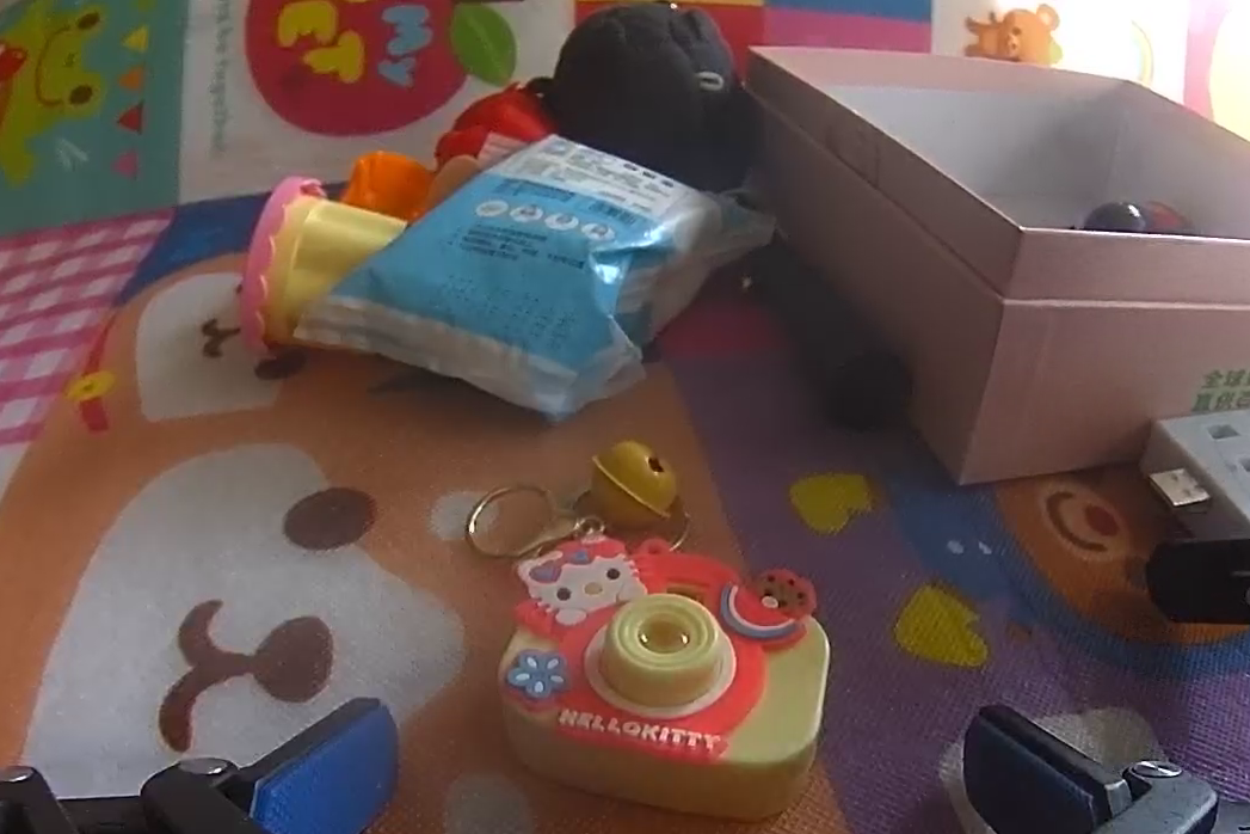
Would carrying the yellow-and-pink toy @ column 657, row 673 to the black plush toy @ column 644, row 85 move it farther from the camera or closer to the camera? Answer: Farther
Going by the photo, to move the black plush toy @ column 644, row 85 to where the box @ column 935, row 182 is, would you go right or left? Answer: Right
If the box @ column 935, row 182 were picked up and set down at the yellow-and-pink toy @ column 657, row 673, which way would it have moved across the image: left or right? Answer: Left
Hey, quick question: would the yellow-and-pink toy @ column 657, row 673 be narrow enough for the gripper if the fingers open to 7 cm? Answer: Yes
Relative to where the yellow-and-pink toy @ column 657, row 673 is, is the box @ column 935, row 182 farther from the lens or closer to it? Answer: Farther
